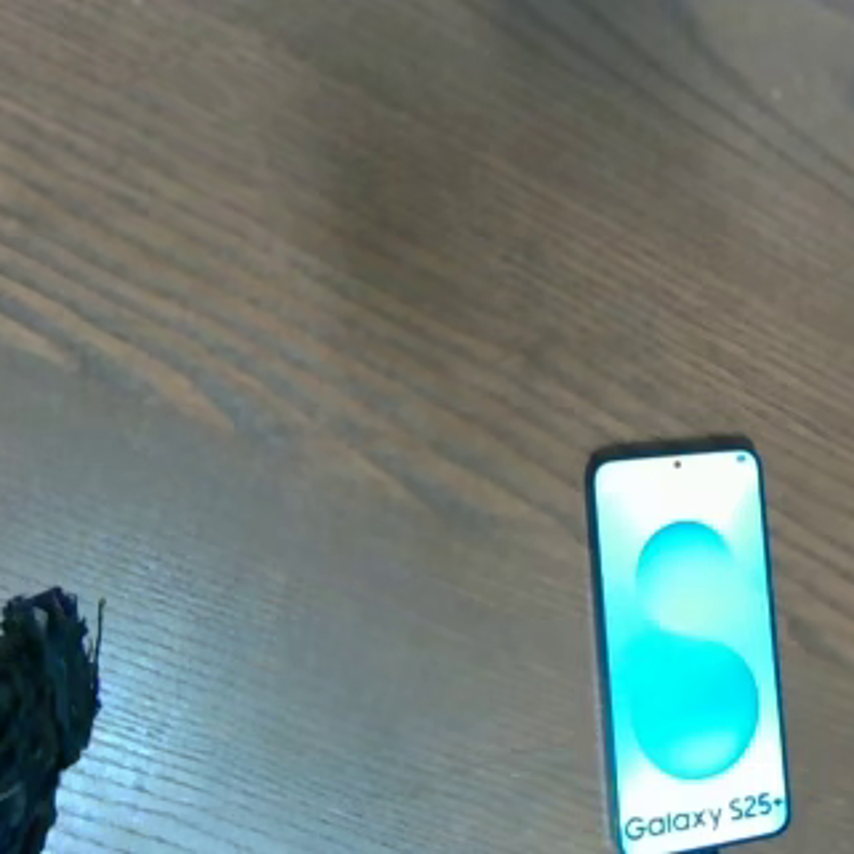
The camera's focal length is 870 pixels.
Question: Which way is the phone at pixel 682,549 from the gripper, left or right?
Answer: right

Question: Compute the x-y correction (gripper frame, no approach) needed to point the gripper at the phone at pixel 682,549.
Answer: right: 7.6 cm and down: 14.4 cm

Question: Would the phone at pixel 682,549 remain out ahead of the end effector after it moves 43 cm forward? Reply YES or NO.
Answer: NO

